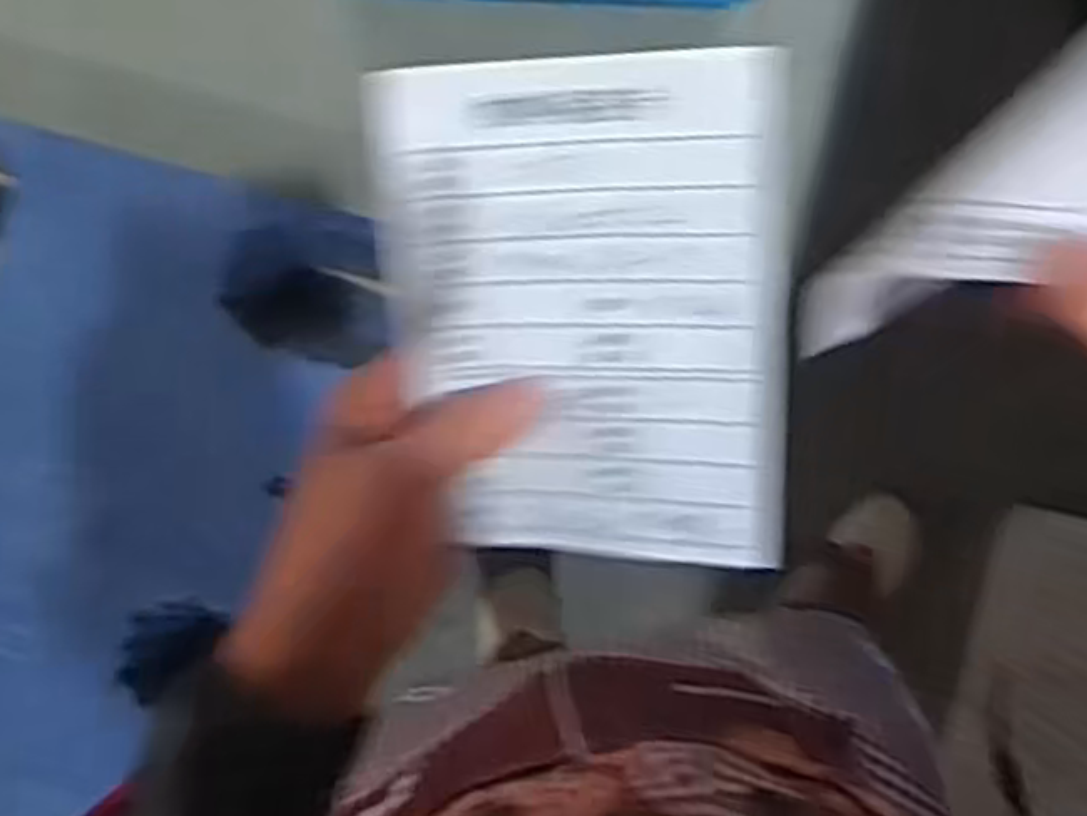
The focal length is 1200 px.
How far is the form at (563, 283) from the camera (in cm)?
34.6
